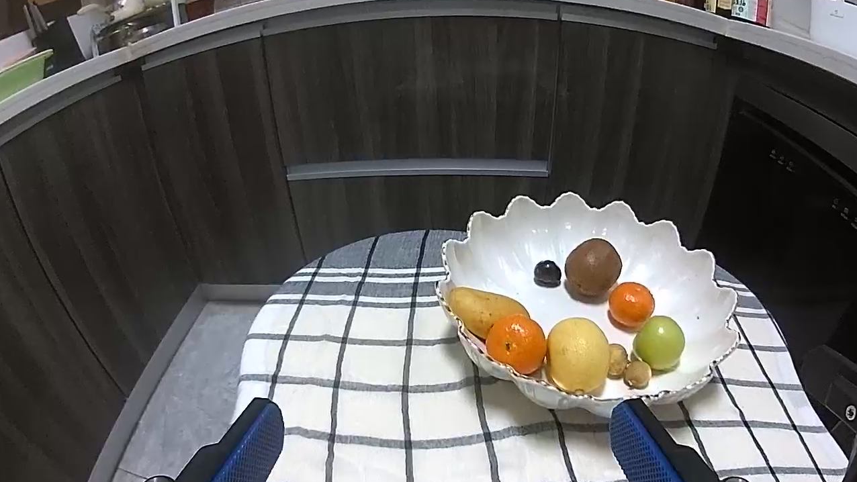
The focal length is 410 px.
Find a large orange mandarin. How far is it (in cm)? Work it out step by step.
Position in the image: (516, 344)
Endpoints: (492, 328), (545, 355)
Size in pixels = √((545 − 492)² + (355 − 328)²) = 59 px
Physical size ≈ 4.7 cm
Depth = focal length × physical size / size in pixels = 410 × 4.7 / 59 = 32.7 cm
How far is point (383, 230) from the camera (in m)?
0.972
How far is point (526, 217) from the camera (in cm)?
46.0
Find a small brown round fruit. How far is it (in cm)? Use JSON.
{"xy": [594, 264], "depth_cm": 39.5}
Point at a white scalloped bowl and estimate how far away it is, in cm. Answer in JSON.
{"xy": [498, 256], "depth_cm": 44.0}
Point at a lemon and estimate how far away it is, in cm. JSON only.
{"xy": [576, 344], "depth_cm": 30.9}
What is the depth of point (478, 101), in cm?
77.2
